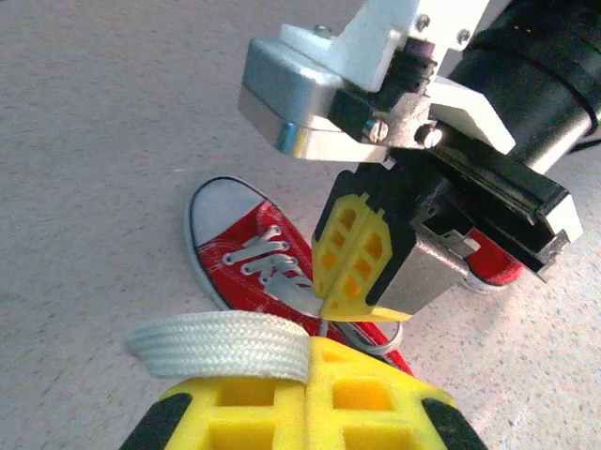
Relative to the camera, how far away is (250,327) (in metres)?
0.068

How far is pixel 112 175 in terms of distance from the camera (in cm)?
33.7

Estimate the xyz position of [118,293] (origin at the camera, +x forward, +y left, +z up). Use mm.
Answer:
(296, 148, -57)

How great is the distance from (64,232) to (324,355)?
308mm

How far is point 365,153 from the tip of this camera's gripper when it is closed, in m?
0.058

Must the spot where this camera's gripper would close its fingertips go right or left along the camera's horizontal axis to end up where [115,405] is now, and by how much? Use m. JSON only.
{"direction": "left", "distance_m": 0.137}

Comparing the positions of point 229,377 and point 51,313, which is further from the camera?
point 51,313

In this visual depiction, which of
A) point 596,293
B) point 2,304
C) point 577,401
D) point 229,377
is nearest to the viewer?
point 229,377

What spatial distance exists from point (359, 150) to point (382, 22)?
0.032 meters

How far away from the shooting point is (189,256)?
1.046ft

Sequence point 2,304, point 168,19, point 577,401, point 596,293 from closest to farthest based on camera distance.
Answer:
point 2,304 < point 577,401 < point 596,293 < point 168,19

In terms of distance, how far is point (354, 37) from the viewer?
0.279 ft

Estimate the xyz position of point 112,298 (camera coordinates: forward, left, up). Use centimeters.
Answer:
(29.4, 15.2, -6.0)

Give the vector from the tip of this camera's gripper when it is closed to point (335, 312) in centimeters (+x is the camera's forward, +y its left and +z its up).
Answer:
(7.2, -1.5, -0.6)

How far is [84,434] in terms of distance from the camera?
25.4 centimetres

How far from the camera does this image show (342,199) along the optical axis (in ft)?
0.532

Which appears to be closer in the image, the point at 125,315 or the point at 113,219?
the point at 125,315

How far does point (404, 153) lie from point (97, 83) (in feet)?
1.192

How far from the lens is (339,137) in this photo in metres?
0.095

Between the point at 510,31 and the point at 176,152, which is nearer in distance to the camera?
the point at 510,31

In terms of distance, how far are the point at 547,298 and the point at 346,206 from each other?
31.7cm

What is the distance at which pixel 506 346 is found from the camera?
0.336 meters

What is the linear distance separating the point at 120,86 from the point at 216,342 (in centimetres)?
39.3

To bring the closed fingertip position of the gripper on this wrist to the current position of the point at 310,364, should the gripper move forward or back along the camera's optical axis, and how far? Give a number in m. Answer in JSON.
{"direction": "back", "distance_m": 0.018}

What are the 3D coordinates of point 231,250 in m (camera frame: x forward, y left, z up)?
(0.297, 0.056, -0.021)

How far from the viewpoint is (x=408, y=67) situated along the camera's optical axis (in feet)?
0.282

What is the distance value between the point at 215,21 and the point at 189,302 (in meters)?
0.342
